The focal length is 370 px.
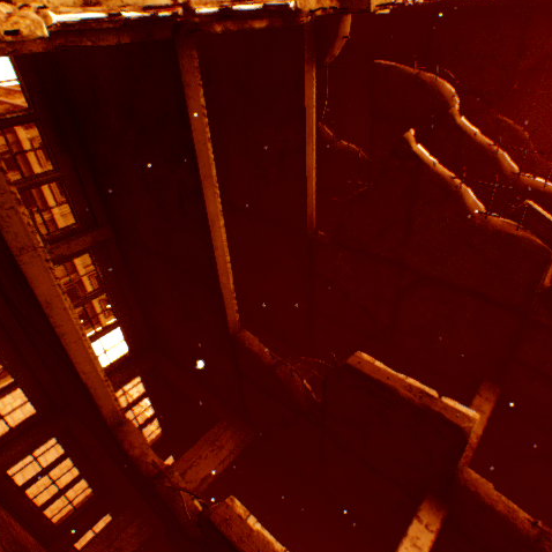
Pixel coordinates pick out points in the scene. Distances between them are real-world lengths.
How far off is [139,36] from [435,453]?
7331 millimetres

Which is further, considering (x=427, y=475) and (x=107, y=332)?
(x=107, y=332)

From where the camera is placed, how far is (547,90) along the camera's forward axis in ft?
38.8

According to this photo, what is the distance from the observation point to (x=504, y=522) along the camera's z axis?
546 cm

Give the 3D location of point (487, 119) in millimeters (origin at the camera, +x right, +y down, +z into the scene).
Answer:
(6357, -4700, 10819)

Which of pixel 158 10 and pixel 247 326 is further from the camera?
pixel 247 326

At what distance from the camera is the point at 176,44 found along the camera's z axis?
17.2ft

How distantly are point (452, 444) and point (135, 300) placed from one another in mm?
9823

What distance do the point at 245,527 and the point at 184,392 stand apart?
9626mm

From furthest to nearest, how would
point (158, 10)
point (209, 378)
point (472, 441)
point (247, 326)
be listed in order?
point (247, 326)
point (209, 378)
point (472, 441)
point (158, 10)

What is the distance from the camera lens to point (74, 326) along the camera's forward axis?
5.69 m

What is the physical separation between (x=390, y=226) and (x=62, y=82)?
7.97 m

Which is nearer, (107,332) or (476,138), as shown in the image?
(476,138)

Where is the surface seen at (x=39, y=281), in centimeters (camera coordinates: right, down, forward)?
(-319, 6, 506)

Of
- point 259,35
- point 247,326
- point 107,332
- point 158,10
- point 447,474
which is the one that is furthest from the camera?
point 247,326

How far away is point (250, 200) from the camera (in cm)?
1058

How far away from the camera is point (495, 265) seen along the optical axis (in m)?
6.77

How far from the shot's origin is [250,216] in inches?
431

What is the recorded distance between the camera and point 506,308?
23.2 ft

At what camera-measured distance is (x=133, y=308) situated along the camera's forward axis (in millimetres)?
12095

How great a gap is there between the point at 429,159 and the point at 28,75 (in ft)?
28.2

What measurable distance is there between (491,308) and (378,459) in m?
3.66

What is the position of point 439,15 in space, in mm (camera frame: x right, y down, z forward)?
(4744, -7558, 10392)
